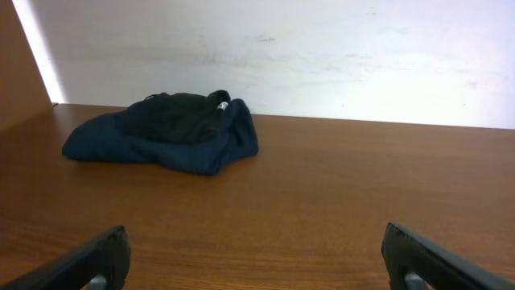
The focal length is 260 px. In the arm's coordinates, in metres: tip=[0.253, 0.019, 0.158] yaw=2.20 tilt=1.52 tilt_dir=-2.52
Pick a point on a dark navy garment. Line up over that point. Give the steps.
Dark navy garment: pixel (97, 142)
Where the gripper would land: below the image
Gap right in the image ≈ -0.249 m
Gap up in the image ≈ 0.295 m
Image right, in the arm's axes = (cos(yaw), sin(yaw)) = (cos(2.20), sin(2.20)) = (-0.589, 0.808)
Image up, in the arm's axes = (-sin(yaw), cos(yaw)) = (-0.808, -0.589)
Move = gap right * image right + gap up * image up = -0.249 * (-0.589, 0.808) + 0.295 * (-0.808, -0.589) = (-0.092, -0.375) m
Target = tip + move = (0.253, 0.019) + (-0.092, -0.375) = (0.161, -0.356) m
Distance to move = sqrt((-0.092)^2 + (-0.375)^2) = 0.386 m
Already lined up (within 0.02 m)? 0.386 >= 0.02, so no
